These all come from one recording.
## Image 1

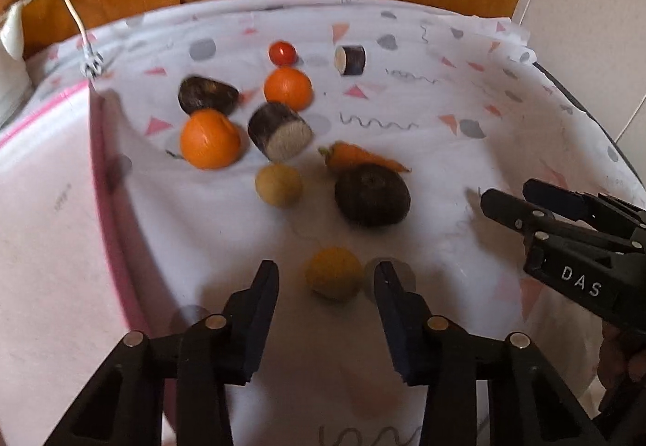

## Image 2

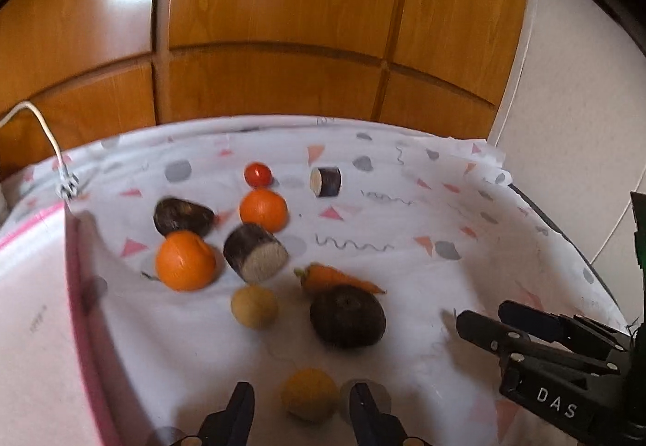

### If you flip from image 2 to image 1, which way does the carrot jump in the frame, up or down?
up

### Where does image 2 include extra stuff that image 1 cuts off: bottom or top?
top

